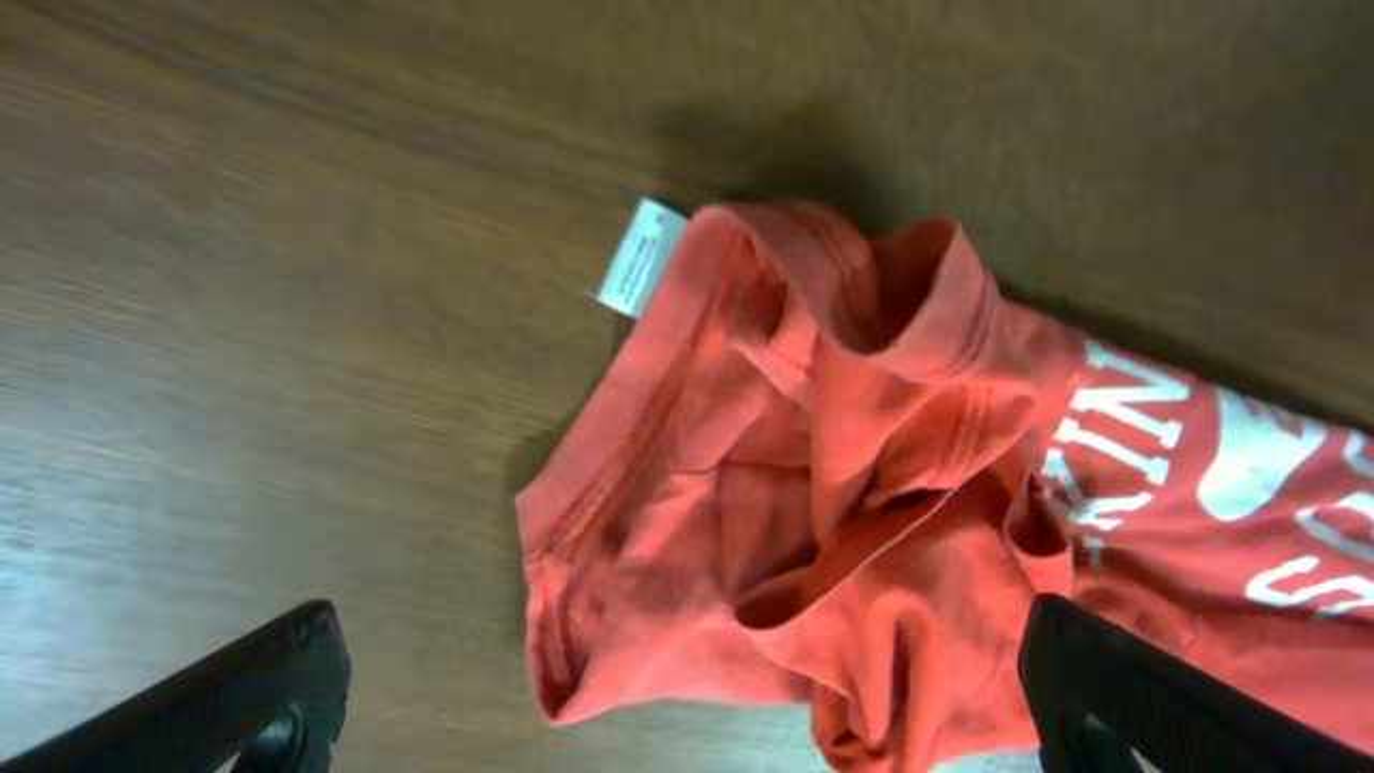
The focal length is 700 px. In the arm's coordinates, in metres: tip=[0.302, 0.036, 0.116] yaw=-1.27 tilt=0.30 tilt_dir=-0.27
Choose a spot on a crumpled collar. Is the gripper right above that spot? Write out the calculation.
Crumpled collar: at (861, 494)
Going straight down, the gripper lands at: (621, 416)
Error right in the image ~ 0.070 m
Error up in the image ~ -0.021 m
Image right, in the arm's axes = (cos(yaw), sin(yaw)) = (cos(-1.27), sin(-1.27)) = (0.296, -0.955)
Image up, in the arm's axes = (-sin(yaw), cos(yaw)) = (0.955, 0.296)
Move = error right * image right + error up * image up = 0.070 * (0.296, -0.955) + (-0.021) * (0.955, 0.296) = (0.001, -0.073) m
New position = tip + move = (0.302, 0.036) + (0.001, -0.073) = (0.303, -0.037) m
Distance to move = sqrt(0.001**2 + (-0.073)**2) = 0.073 m
Lined up (within 0.02 m)? 0.073 >= 0.02, so no
